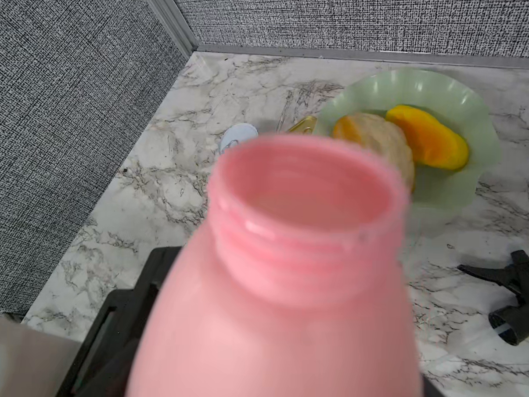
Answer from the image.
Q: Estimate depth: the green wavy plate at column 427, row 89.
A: 41.6 cm
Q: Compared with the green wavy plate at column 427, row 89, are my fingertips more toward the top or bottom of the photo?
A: bottom
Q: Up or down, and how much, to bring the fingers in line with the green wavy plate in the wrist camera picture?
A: up by 2.5 cm
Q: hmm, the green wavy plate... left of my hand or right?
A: right
